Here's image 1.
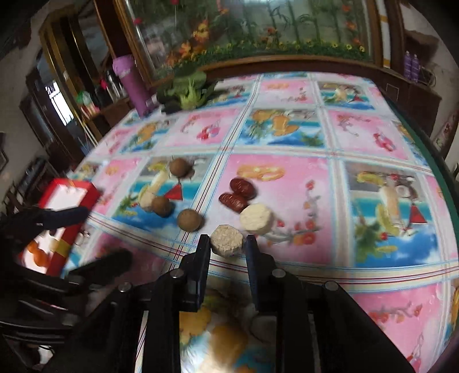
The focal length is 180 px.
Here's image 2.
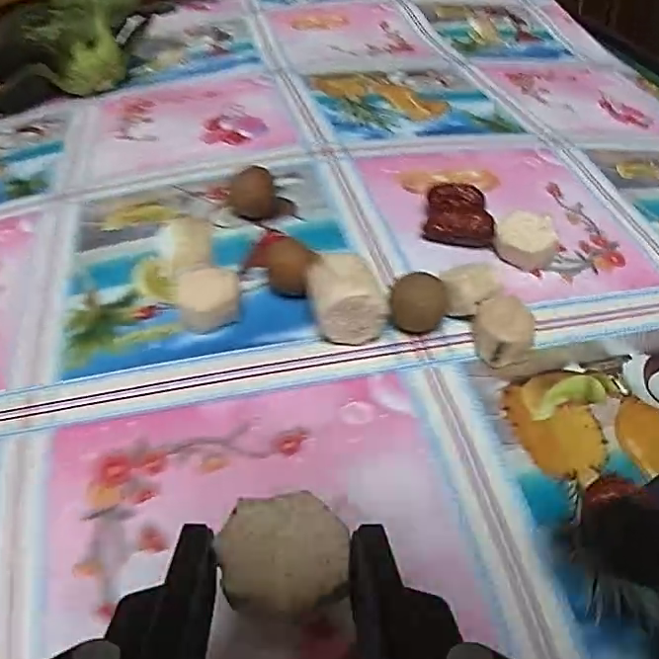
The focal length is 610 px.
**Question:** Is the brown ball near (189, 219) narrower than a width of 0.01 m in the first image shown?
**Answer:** No.

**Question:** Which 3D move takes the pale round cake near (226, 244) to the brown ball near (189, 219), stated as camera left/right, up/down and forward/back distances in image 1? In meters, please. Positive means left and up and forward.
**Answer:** (0.033, 0.009, 0.045)

